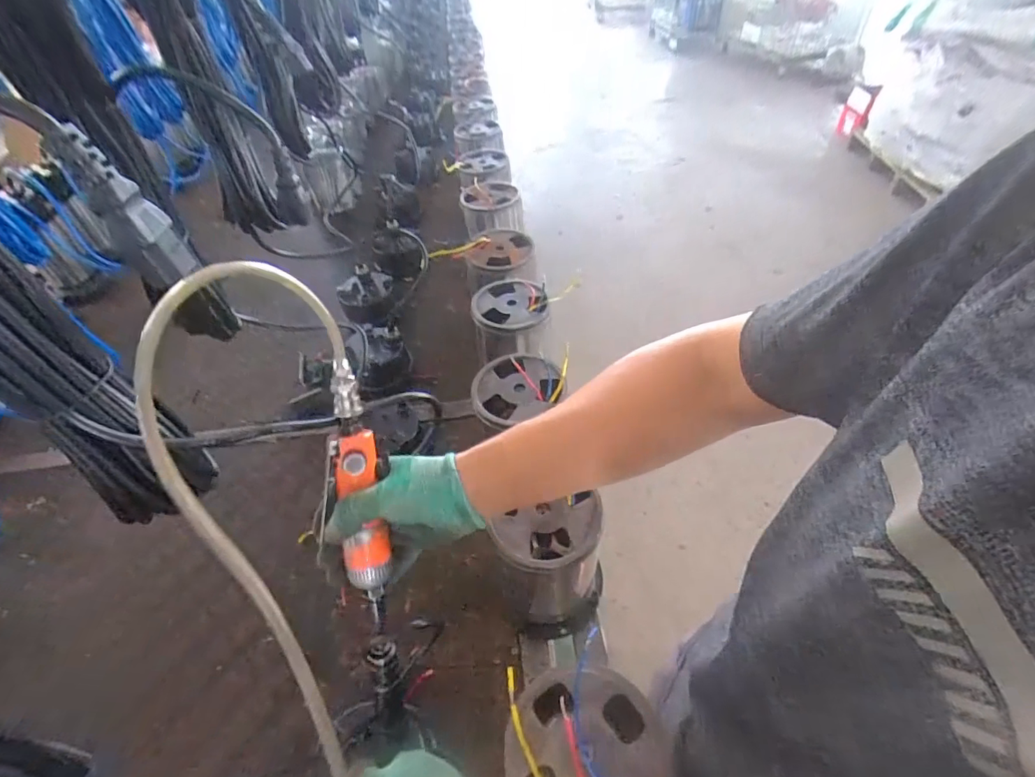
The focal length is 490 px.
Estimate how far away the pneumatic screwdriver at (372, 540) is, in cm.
42.3
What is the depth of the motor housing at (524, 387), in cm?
60.7
